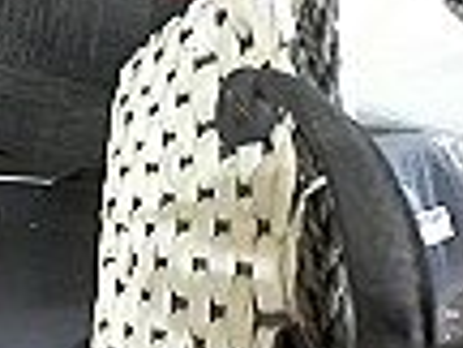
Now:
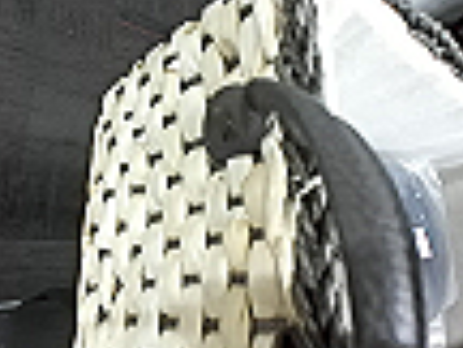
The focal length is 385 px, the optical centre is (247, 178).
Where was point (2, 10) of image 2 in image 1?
out of view
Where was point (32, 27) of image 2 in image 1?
out of view
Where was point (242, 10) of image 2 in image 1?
moved
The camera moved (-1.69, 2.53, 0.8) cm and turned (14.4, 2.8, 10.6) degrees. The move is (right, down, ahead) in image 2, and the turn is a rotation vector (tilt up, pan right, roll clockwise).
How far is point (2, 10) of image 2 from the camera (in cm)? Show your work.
In image 1: out of view, so can't triangulate
Depth ≈ 64.5 cm
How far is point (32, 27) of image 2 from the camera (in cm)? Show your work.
In image 1: out of view, so can't triangulate
Depth ≈ 67.1 cm
